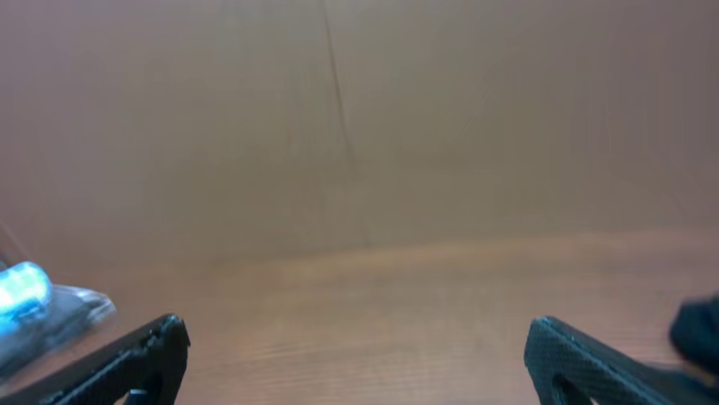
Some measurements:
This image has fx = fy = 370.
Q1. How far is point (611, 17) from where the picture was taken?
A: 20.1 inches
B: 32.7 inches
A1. A

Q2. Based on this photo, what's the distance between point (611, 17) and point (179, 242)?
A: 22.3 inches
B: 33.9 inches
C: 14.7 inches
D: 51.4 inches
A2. B

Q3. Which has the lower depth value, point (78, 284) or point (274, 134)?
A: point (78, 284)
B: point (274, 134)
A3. B

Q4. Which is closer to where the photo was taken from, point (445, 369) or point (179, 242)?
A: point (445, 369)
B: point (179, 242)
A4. A

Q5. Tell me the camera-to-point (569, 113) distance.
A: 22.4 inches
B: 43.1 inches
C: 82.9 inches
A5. A

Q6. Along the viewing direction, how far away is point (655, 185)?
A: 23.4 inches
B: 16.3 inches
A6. A

